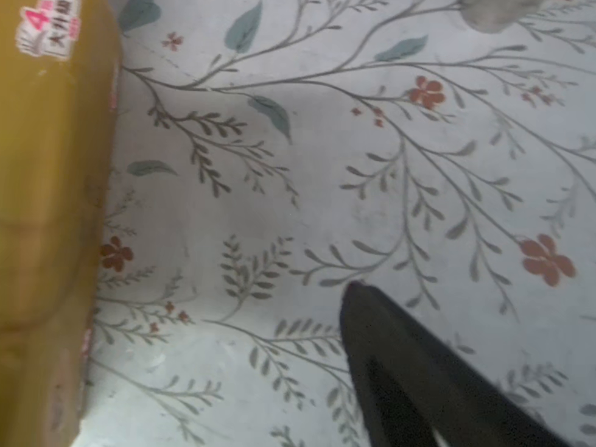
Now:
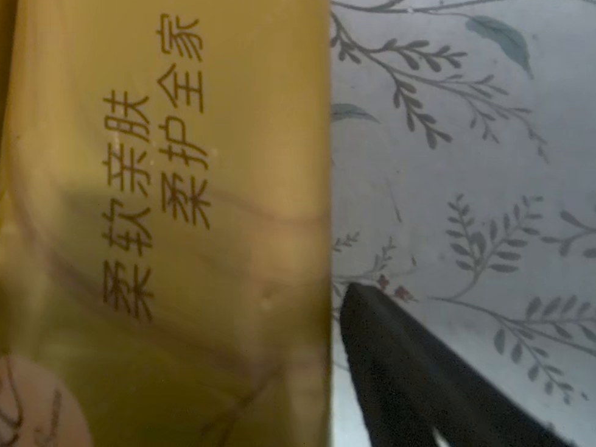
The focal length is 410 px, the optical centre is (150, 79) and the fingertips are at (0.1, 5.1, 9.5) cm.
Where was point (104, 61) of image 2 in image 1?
out of view
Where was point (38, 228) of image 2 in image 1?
out of view
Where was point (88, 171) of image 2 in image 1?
out of view
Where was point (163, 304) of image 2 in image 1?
out of view
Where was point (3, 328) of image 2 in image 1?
out of view
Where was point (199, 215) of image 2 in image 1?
out of view
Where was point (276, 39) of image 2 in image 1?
[27, 106]
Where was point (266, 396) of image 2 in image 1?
out of view
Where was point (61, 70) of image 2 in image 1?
out of view
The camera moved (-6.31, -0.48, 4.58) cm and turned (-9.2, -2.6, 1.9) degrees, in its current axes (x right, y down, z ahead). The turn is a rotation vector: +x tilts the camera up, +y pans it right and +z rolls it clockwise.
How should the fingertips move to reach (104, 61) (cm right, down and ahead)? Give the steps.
In image 1: out of view, so can't triangulate
Estimated depth ≈ 9.4 cm
Right of the camera = (x − centre x) × depth / focal length = (104 − 150) × 9.4 / 410 = -1.1 cm
Down from the camera = (y − centre y) × depth / focal length = (61 − 79) × 9.4 / 410 = -0.4 cm
Offset = (right, down, depth) − fingertips = (-1.1, -0.4, 9.4) − (0.1, 5.1, 9.5) = (-1.2, -5.5, -0.1) cm
Between the fingers? no
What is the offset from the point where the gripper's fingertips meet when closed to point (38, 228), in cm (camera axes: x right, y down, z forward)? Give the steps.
In image 1: out of view, so can't triangulate
Estimated depth ≈ 9.0 cm
Right of the camera ≈ -2.5 cm
Down from the camera ≈ 3.0 cm
Offset = (right, down, depth) − fingertips = (-2.5, 3.0, 9.0) − (0.1, 5.1, 9.5) = (-2.6, -2.1, -0.5) cm
Between the fingers? no
